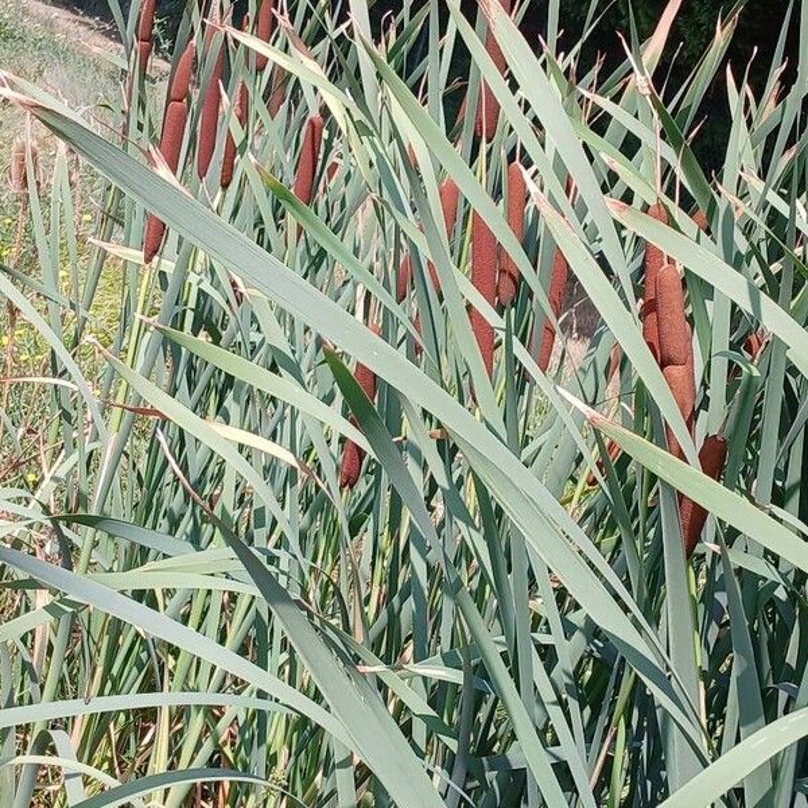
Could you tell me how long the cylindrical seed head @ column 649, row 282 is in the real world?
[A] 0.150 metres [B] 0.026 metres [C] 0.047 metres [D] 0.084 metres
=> [A]
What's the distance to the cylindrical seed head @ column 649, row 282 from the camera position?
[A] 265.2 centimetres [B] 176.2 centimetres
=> [B]
